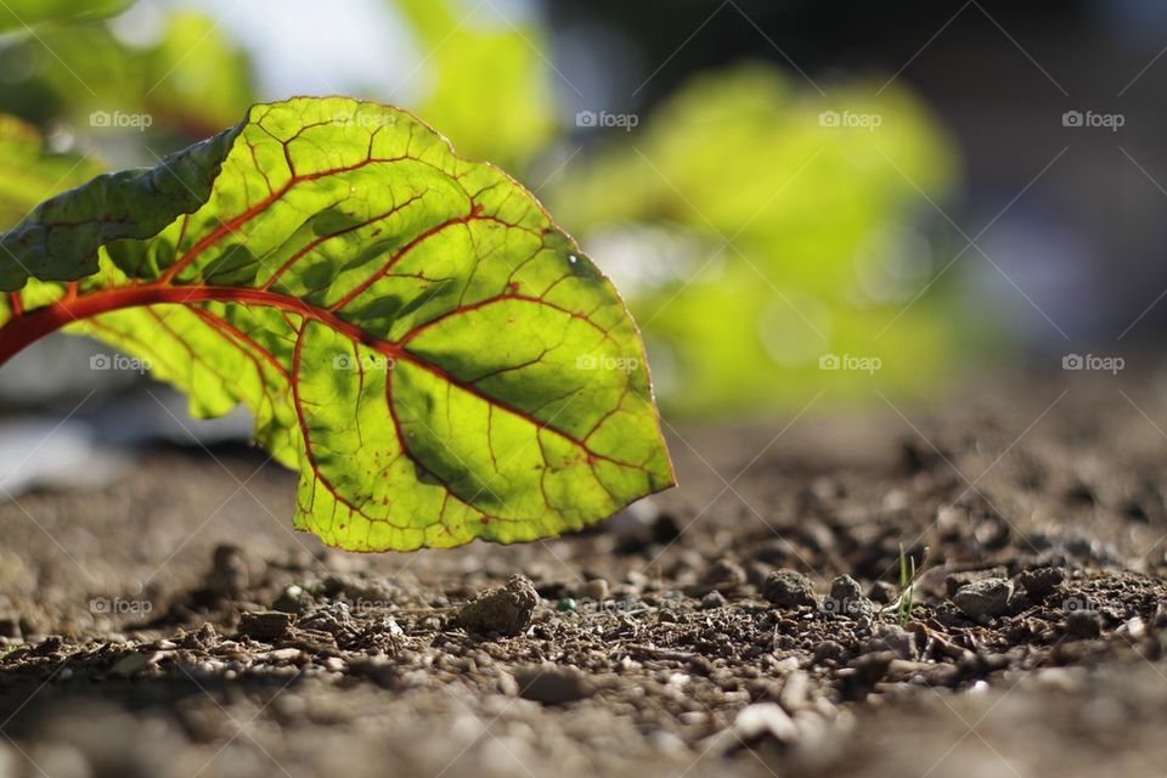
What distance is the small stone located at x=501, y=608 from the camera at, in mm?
371
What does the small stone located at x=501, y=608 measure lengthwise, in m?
0.020
